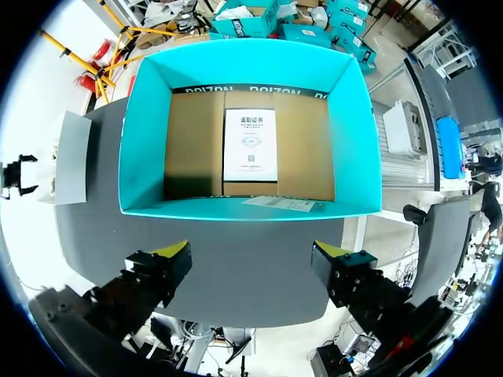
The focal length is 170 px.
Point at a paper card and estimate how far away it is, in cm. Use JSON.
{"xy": [250, 160], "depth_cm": 34.6}
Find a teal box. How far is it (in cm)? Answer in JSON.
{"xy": [171, 71], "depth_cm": 24.6}
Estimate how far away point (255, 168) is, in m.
0.347
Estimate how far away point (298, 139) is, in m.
0.345
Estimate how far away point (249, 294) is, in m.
0.354
